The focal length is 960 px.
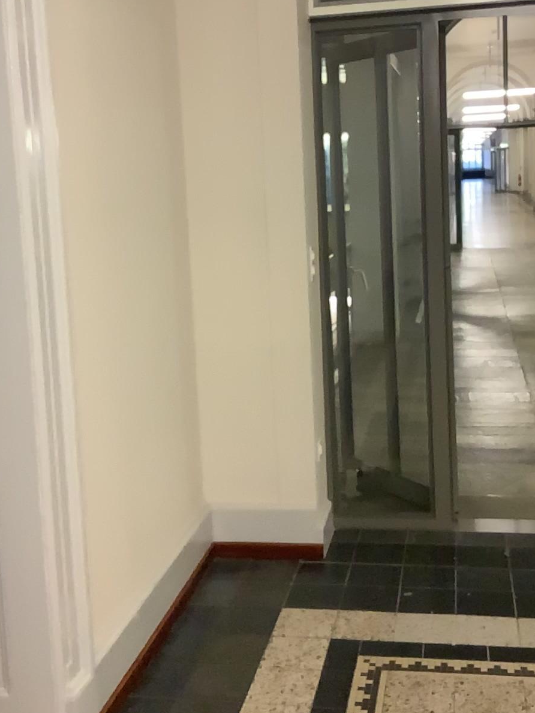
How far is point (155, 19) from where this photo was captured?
3.53 metres

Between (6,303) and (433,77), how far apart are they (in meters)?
2.21

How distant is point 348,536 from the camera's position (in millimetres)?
4040

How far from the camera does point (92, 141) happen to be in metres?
2.82

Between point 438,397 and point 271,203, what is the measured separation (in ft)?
3.59

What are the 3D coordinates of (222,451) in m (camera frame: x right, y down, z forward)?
(-0.18, 0.38, 3.95)

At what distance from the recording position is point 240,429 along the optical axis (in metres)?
3.92

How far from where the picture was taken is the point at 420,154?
12.6ft

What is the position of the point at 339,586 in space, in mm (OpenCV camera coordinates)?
(264, 836, 3608)

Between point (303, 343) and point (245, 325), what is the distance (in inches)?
9.7

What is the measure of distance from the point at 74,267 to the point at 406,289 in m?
1.73

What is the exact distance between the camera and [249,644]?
3.21 m

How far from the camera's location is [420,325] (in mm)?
4004

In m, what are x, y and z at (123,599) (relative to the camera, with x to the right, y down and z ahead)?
(-0.42, 0.71, 2.92)

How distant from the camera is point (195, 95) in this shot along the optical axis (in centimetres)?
367

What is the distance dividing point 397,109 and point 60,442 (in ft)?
7.04

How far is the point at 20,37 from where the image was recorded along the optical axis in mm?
2304
